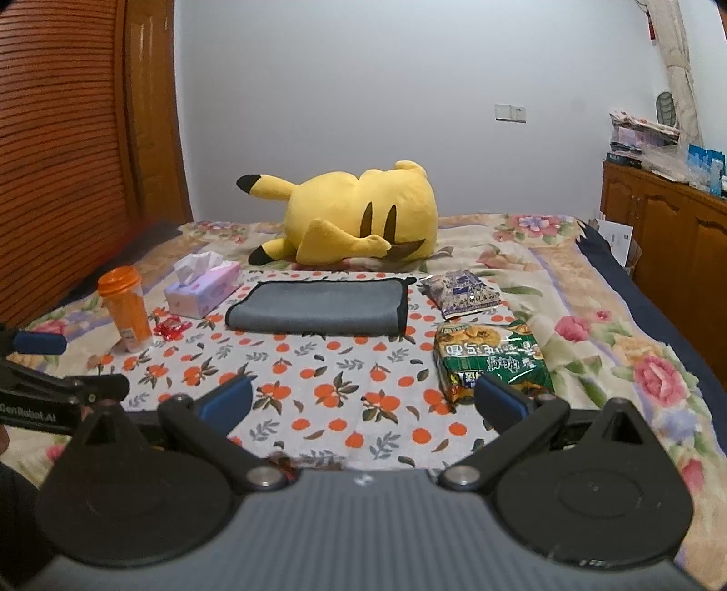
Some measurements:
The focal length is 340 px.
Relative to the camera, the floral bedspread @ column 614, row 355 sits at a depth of 454 mm.
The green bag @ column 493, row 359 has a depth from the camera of 392 mm.
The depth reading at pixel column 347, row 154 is 1773 mm.
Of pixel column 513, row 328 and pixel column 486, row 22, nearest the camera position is pixel column 513, row 328.
